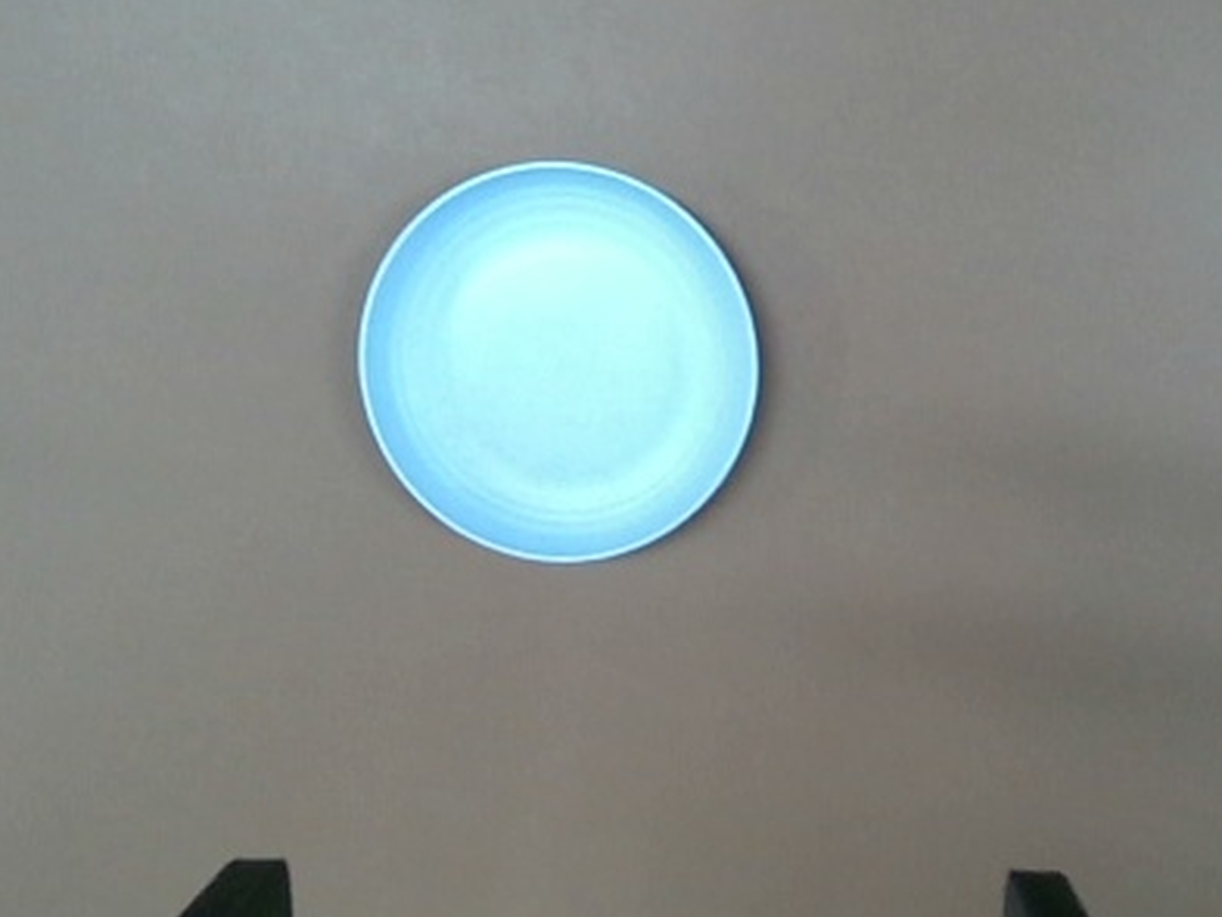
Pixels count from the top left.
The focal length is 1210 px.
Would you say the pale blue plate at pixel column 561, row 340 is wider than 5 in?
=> yes
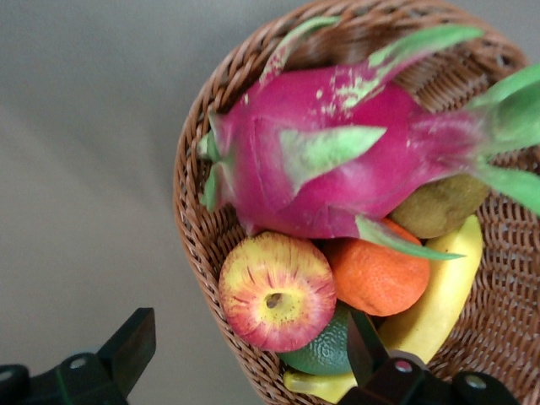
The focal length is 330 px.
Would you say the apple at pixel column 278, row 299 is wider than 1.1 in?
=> yes
